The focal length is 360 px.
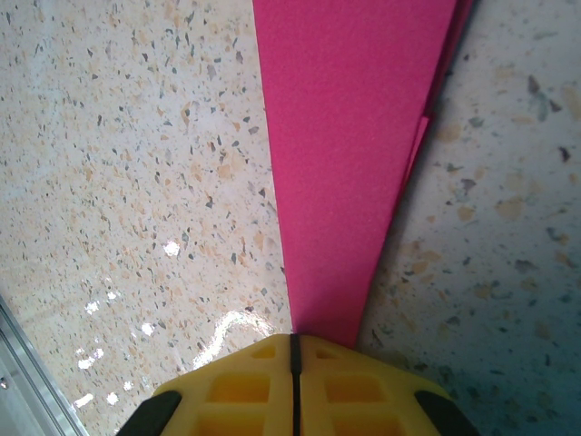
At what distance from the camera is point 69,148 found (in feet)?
0.47

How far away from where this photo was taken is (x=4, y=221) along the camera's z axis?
0.21m

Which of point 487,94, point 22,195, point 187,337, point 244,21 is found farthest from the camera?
point 22,195

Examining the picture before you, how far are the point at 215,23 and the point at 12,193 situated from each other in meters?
0.17

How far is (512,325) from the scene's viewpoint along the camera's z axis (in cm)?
6.3

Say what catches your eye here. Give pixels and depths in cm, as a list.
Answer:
- paper plane (354, 136): 6.8 cm

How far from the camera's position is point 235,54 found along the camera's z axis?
0.277ft

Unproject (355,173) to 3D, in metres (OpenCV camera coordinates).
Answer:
(0.013, -0.009, 0.070)

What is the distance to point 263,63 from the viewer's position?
76mm

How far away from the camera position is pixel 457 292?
6.8 cm

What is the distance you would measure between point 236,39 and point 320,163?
38 mm

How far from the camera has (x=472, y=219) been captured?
6.3cm

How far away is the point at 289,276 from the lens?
0.09 m

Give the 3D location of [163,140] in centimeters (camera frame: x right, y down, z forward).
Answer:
(-3.9, -2.5, 10.7)

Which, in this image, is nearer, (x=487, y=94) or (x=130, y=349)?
(x=487, y=94)

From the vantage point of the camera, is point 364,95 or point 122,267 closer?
point 364,95

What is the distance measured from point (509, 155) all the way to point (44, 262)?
21.4cm
